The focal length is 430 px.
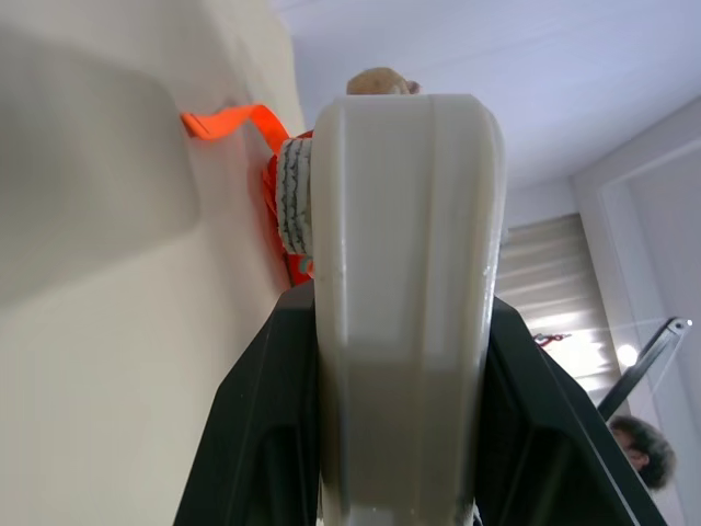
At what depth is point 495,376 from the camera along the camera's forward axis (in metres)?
0.061

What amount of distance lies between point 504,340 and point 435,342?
1.3cm

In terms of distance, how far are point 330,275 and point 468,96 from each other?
3.4 centimetres

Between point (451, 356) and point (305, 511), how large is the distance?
0.097ft

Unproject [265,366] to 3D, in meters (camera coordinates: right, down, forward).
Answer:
(-0.012, 0.014, 0.061)

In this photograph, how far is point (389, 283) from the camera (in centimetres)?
6.2

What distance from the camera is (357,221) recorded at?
6.2cm

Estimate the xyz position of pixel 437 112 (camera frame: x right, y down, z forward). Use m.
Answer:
(0.013, -0.022, 0.062)

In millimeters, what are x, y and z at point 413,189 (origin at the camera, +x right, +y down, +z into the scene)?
(9, -11, 62)

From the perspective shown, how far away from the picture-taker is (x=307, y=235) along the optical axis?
71 millimetres

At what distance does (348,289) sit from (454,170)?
0.074ft

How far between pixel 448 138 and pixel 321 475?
5.5cm

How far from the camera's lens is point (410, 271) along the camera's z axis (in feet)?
0.202

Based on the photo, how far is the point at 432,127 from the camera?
0.203 ft

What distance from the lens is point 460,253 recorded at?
6.1 centimetres

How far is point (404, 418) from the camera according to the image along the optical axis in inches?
2.52

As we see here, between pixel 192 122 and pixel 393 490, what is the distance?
9.76 inches

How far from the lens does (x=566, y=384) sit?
0.060 m
